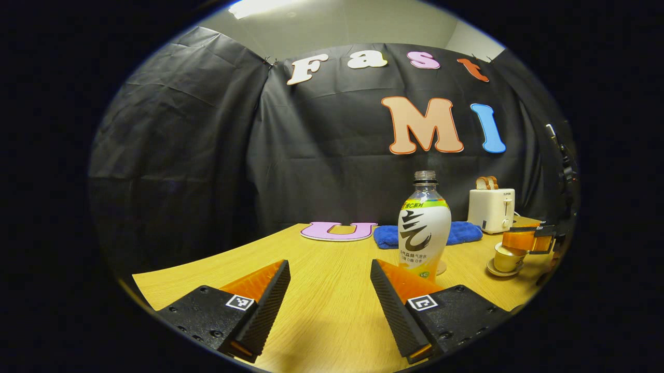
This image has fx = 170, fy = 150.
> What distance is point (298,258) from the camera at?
Maybe 37.1 centimeters.
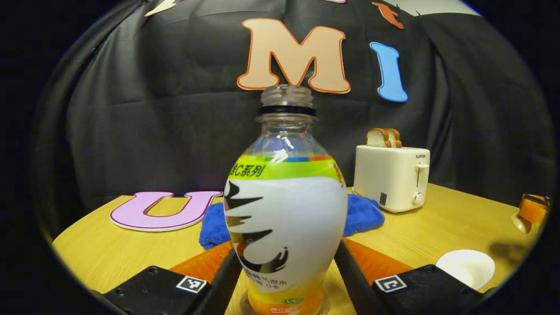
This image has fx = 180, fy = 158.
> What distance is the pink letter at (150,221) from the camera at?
Maybe 28.6 centimeters.
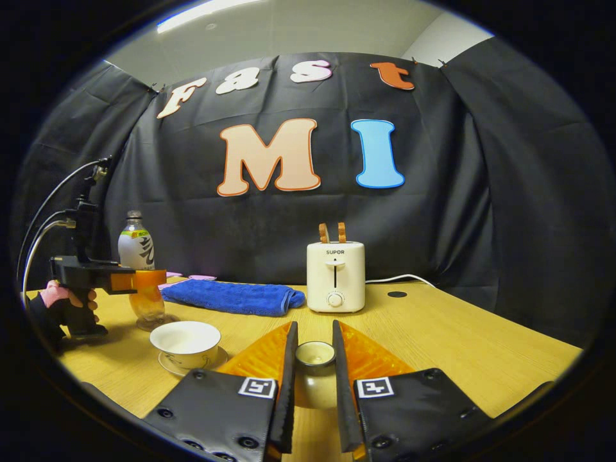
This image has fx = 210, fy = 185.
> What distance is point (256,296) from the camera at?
Maybe 46.4 centimeters.
